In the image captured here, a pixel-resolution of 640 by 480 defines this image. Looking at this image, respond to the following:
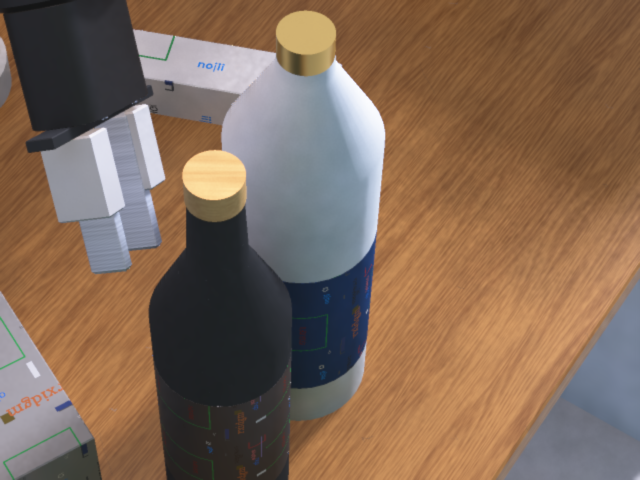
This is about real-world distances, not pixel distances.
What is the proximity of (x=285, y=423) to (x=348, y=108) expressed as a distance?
199 mm

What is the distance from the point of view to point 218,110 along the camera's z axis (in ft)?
3.759

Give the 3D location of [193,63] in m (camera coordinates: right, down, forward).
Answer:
(-0.091, -0.127, 1.142)

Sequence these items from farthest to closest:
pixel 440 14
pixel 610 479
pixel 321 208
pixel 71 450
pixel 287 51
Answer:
pixel 610 479 > pixel 440 14 > pixel 71 450 > pixel 321 208 > pixel 287 51

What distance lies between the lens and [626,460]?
190.2 cm

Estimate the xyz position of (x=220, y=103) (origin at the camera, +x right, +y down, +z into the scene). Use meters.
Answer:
(-0.071, -0.098, 1.139)

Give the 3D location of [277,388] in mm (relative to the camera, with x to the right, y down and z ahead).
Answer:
(-23, 81, 863)

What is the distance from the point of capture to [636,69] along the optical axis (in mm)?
1203

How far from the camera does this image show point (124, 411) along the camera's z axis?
1016 millimetres

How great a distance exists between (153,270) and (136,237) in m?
0.240

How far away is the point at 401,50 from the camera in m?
1.208

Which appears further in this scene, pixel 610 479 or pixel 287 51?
pixel 610 479

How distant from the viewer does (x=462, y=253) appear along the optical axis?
109.7cm

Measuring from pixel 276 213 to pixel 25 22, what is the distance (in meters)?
0.168

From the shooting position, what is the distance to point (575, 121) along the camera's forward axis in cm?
117.0

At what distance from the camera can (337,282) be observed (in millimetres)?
899

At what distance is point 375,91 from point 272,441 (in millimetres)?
365

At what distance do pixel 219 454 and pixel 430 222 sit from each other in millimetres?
291

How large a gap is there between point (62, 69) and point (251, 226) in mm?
149

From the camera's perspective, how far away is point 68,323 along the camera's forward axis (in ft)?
3.460

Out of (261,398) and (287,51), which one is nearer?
(287,51)

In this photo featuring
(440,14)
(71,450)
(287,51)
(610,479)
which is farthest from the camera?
(610,479)
